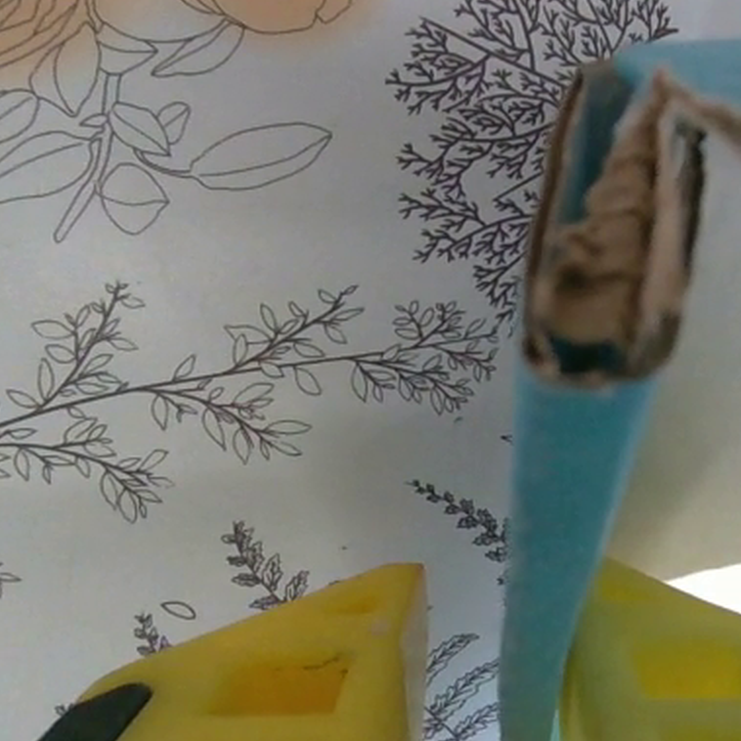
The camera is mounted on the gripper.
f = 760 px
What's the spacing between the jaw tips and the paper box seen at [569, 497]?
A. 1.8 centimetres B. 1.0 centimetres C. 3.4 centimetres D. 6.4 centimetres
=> C
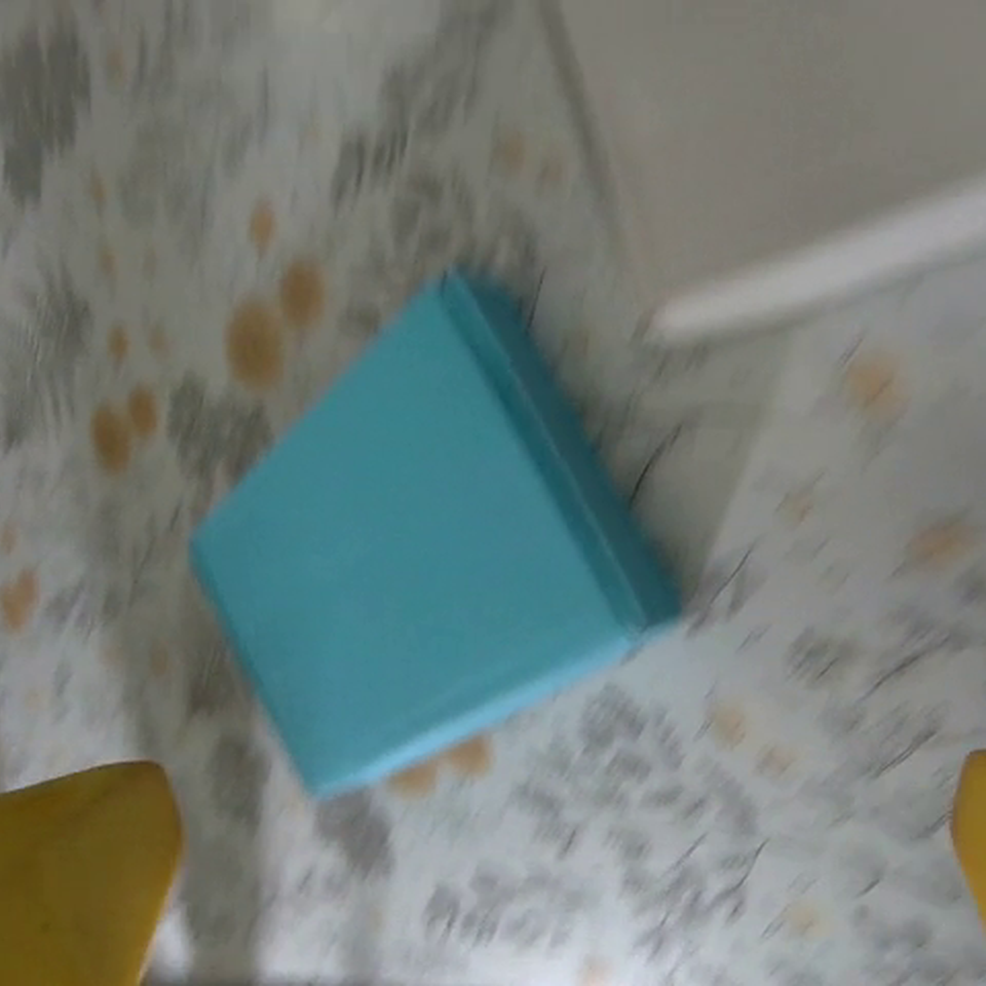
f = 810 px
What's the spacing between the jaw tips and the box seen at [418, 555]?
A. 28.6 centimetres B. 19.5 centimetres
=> B
